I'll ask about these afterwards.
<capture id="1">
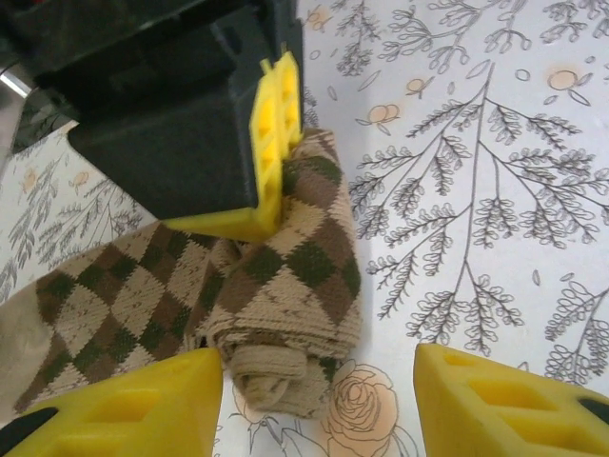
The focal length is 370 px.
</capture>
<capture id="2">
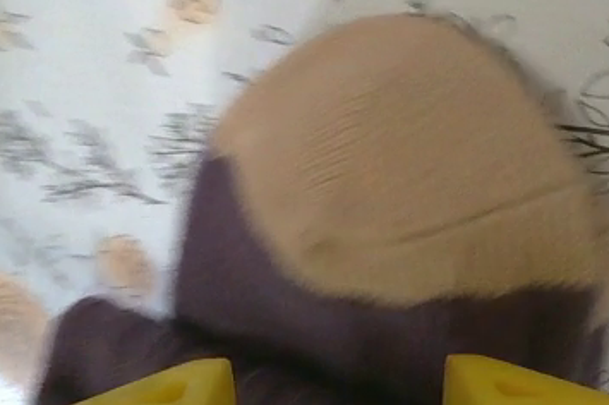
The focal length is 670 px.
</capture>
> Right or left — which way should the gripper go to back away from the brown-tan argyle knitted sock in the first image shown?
Right.
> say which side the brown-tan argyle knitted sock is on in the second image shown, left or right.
Right.
